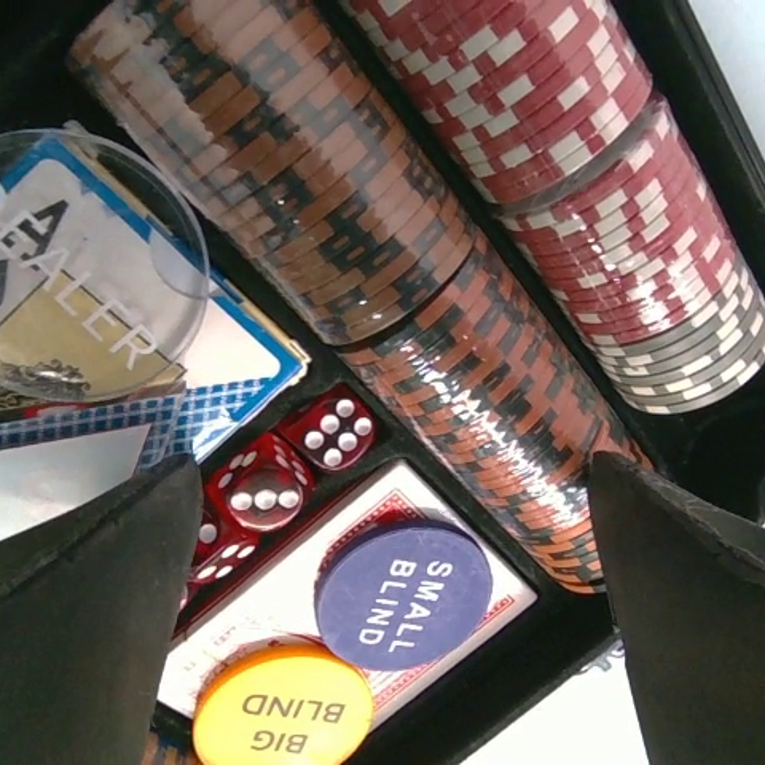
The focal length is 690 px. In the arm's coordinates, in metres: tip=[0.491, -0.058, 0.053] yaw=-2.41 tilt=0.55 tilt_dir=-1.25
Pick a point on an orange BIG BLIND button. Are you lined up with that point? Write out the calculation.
Orange BIG BLIND button: pixel (284, 705)
Spot straight below the gripper: (378, 438)
Gap right in the picture ≈ -0.027 m
Gap up in the picture ≈ -0.075 m
Picture right, in the arm's axes = (cos(yaw), sin(yaw)) = (cos(-2.41), sin(-2.41)) = (-0.744, -0.668)
Picture up, in the arm's axes = (-sin(yaw), cos(yaw)) = (0.668, -0.744)
Move = gap right × picture right + gap up × picture up = -0.027 × (-0.744, -0.668) + (-0.075) × (0.668, -0.744) = (-0.030, 0.074) m
Goal = tip + move = (0.491, -0.058) + (-0.030, 0.074) = (0.461, 0.016) m
Distance to move = √((-0.030)² + 0.074²) = 0.080 m
Lined up (within 0.02 m)? 0.080 ≥ 0.02, so no
